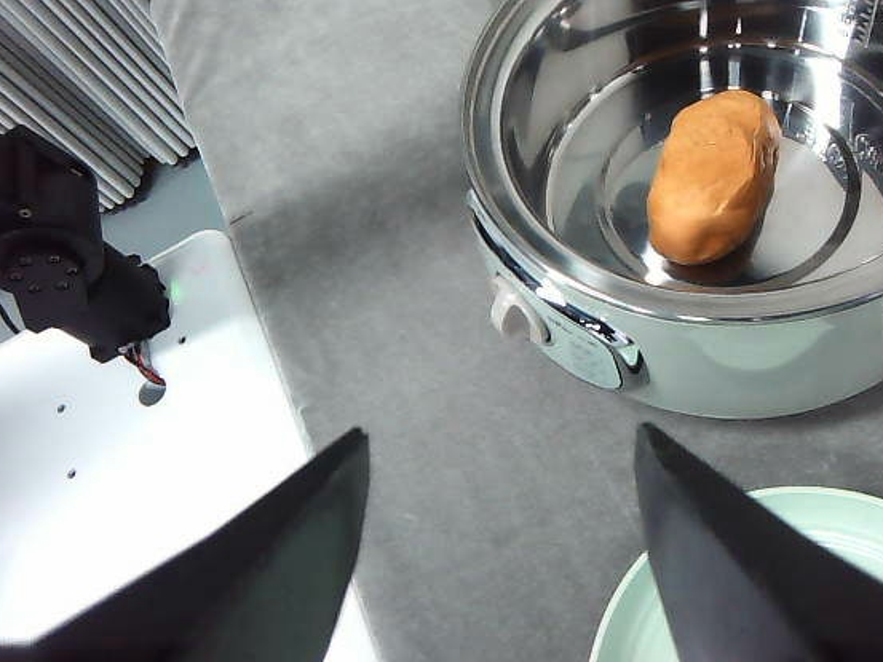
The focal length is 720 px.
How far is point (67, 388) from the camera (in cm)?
49.7
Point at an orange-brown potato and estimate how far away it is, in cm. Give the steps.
Position in the image: (711, 190)
Edge pixels: (687, 264), (742, 91)
Size in pixels = √((742 - 687)² + (264 - 91)²) = 182 px
True size ≈ 8.8 cm
Distance = focal length × true size / size in pixels = 720 × 8.8 / 182 = 34.8 cm
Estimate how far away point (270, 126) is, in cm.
56.3
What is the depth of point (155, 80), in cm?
151.6
